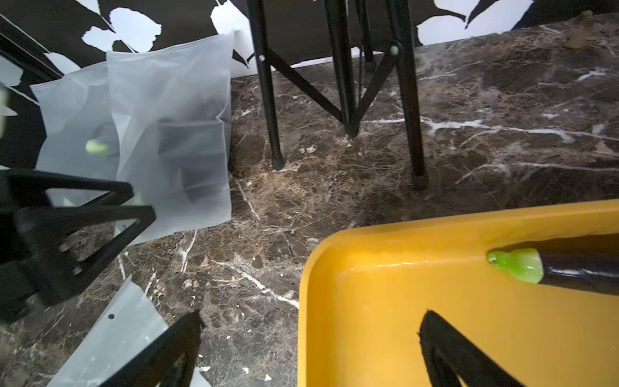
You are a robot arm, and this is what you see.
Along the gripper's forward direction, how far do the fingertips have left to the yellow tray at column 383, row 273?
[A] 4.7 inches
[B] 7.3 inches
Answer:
[A]
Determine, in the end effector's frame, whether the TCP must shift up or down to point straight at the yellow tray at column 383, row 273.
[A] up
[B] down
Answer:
[B]
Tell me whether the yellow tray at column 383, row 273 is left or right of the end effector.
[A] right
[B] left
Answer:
[A]
